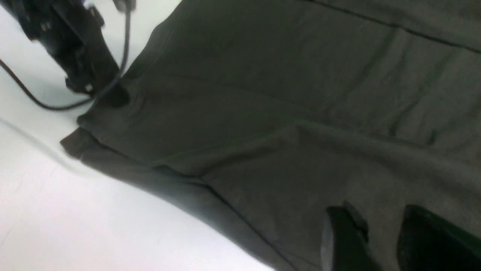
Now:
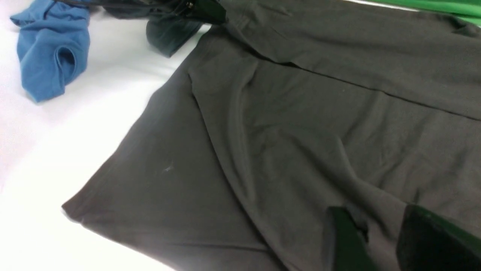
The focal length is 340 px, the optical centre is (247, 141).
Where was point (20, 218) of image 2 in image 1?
[18, 153]
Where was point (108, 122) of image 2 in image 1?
hidden
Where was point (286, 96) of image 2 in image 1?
[297, 32]
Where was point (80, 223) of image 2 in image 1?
[79, 159]
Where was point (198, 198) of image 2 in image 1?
[201, 136]
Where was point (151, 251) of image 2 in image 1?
[152, 188]
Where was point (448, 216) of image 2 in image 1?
[465, 159]
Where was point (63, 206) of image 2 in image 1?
[62, 142]
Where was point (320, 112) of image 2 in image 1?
[334, 49]
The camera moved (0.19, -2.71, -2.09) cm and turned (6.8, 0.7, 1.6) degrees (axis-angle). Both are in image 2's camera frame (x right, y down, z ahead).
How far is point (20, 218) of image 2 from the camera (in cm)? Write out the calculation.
Same point in image 1: (18, 153)
Lens distortion: small
Without the rotation = (18, 153) rotated by (-6.8, -0.7, -1.6) degrees = (10, 201)
Shift in y = 201 - 218 = -17 px
Pixels from centre = 201 - 141 = 60 px
Depth = (focal length × move down - pixels from centre × move ahead) / shift = (340 × (-2.71) - 60 × (-2.09)) / (-17) = (-921.4 - (-125.4)) / (-17) = -796 / (-17) = 46.8 cm
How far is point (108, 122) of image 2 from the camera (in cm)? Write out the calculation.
Same point in image 1: hidden, so can't triangulate
Estimated depth ≈ 53.5 cm
